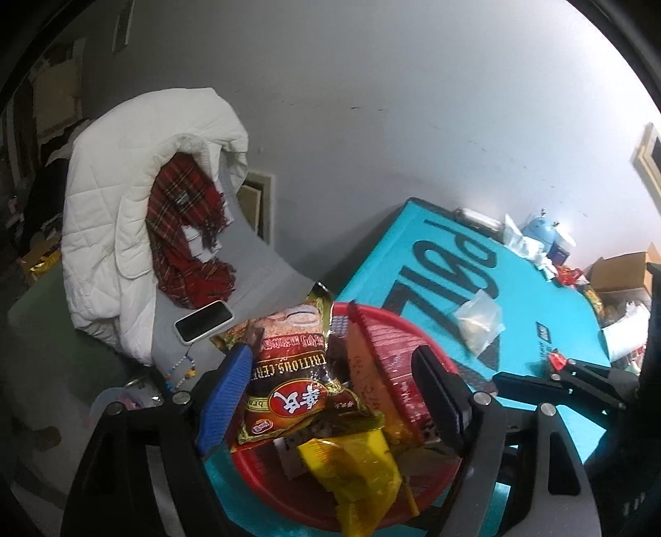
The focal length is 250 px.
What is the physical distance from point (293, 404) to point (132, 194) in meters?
0.529

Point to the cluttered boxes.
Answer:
[620, 269]

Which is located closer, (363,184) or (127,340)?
(127,340)

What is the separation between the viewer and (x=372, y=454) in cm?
10.6

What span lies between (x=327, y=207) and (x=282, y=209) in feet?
0.586

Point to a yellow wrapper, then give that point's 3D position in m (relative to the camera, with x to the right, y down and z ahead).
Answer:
(355, 471), at (0.013, 0.096, 0.101)

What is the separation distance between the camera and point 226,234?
0.691 meters

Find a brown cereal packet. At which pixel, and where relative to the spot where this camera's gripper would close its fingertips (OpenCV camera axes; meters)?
(289, 372), offset (-0.018, 0.007, -0.021)

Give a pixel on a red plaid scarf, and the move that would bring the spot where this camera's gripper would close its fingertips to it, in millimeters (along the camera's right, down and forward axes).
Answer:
(182, 215), offset (-369, -199, 418)

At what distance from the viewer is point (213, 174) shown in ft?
1.846

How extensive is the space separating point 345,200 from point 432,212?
0.926 feet

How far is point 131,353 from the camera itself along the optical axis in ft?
1.473

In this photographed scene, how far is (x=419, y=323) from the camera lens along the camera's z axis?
11.42 inches

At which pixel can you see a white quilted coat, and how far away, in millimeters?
[124, 174], 364 millimeters

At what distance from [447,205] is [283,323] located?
61.8 cm

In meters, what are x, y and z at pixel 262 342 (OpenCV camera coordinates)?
(-0.032, 0.030, 0.118)

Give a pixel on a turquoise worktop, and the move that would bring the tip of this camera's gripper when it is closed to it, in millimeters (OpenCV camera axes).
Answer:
[434,264], offset (169, -60, 253)

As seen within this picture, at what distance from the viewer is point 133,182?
0.377 metres

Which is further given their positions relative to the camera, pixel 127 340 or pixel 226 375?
pixel 127 340

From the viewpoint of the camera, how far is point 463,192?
558 millimetres

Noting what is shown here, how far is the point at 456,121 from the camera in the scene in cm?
46.5

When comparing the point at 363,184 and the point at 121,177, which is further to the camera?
the point at 363,184

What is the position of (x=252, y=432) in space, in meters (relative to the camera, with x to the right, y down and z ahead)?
(-0.035, 0.069, 0.097)
